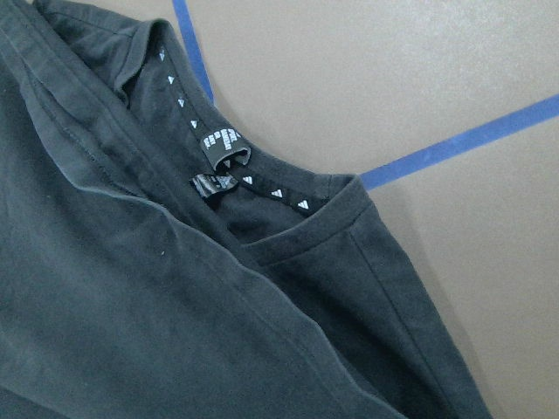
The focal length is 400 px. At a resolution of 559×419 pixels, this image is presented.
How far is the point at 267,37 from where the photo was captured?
0.26 m

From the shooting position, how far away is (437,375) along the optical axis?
18.3cm

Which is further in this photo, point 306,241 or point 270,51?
point 270,51

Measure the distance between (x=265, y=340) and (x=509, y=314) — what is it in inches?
4.60

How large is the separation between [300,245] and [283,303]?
1.31 inches

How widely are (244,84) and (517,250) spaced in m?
0.18

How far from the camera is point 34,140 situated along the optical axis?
30.4cm

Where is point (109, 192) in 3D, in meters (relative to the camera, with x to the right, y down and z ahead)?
(-0.101, -0.009, 0.238)

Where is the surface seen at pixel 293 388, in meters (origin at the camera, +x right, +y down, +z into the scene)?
(0.007, 0.089, 0.200)

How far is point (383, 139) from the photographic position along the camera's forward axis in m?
0.22

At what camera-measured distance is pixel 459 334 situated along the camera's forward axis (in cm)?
19.1

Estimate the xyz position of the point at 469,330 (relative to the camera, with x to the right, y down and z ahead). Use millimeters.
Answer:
(89, 58, 190)

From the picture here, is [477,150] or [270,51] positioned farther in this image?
[270,51]

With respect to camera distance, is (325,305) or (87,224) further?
(87,224)

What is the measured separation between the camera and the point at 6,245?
0.29 meters

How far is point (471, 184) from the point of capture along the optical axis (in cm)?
20.0

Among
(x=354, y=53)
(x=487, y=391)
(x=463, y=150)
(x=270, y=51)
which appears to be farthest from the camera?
(x=270, y=51)

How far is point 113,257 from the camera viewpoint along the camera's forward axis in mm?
253

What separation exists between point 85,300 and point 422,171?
0.708 ft

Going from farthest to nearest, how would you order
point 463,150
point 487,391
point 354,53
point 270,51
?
point 270,51 > point 354,53 > point 463,150 > point 487,391

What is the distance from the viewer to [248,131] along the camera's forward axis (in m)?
0.25

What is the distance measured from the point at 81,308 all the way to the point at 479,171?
0.802 ft

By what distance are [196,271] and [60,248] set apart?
107 mm
